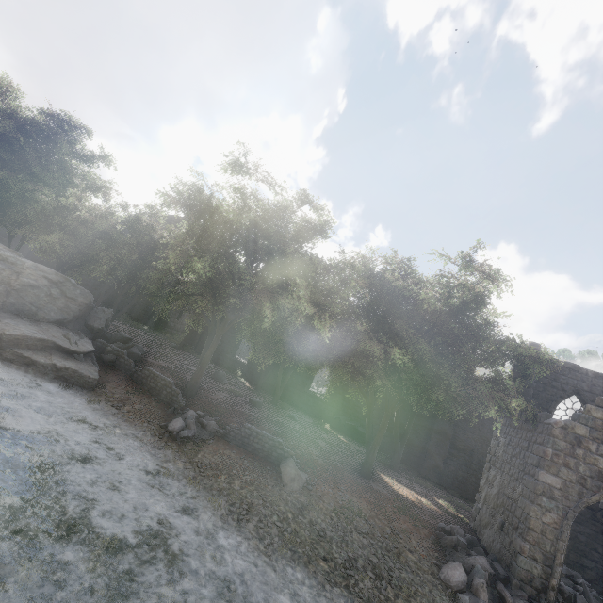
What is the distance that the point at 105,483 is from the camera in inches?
337

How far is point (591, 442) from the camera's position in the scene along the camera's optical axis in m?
10.9

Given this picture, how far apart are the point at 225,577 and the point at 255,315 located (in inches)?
354

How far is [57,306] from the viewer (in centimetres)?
1500

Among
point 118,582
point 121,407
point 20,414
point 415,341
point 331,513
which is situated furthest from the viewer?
point 415,341

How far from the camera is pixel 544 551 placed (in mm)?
10391

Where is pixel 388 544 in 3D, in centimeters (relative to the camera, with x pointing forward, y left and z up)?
(1074, -311, -864)

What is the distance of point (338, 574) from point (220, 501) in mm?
4037

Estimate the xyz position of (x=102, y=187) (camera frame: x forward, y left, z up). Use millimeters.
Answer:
(24297, 16059, 9225)

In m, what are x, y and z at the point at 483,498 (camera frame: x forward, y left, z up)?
(15.00, -9.07, -9.82)

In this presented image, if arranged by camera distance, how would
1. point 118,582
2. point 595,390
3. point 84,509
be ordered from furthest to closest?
point 595,390 > point 84,509 > point 118,582

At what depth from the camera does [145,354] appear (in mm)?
18172

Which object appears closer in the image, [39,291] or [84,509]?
[84,509]

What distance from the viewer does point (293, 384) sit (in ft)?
91.5

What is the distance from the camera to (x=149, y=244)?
19.1 m

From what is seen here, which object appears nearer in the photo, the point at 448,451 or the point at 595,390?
the point at 595,390

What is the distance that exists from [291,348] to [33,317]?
13167mm

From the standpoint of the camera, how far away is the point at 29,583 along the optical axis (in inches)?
222

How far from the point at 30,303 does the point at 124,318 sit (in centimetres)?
1488

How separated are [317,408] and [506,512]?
1603cm

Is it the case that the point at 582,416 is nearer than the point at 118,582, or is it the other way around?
the point at 118,582

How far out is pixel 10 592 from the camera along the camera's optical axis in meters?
5.41

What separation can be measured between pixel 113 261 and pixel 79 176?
11.7 metres
